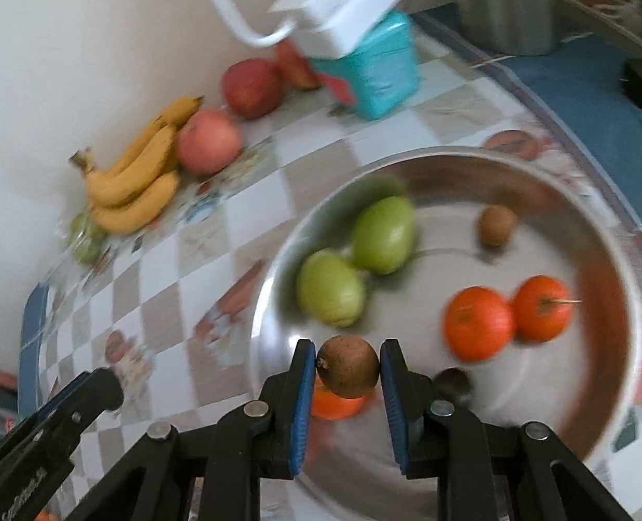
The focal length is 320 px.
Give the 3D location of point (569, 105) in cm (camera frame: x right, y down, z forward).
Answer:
(21.6, -14.1, 19.2)

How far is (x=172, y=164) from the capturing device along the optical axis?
1.135ft

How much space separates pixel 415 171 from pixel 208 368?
218mm

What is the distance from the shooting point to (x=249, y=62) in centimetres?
31.4

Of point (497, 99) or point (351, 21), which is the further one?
point (497, 99)

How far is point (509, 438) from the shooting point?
0.063m

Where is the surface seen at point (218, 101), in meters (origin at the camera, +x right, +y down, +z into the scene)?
(-0.149, -0.225, 0.397)

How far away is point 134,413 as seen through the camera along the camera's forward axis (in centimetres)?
25.9

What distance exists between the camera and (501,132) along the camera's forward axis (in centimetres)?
21.0

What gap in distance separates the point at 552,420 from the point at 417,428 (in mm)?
125

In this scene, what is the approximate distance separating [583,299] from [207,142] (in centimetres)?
34.3

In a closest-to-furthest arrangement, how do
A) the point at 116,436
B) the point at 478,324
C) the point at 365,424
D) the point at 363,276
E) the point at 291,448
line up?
the point at 291,448 → the point at 478,324 → the point at 365,424 → the point at 363,276 → the point at 116,436

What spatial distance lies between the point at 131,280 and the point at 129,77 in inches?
10.89

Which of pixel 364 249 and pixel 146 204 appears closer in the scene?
pixel 364 249

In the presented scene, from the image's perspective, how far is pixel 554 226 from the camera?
6.14 inches

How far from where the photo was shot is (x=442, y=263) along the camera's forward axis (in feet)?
0.636

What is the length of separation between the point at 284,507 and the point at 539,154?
0.316m

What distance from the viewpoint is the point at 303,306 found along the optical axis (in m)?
0.215

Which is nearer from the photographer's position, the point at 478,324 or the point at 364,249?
the point at 478,324

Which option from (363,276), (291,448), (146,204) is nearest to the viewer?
(291,448)

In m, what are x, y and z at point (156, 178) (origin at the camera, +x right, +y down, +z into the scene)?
(-0.198, -0.098, 0.338)

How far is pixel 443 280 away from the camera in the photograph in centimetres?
19.0

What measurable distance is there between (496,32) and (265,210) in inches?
12.19
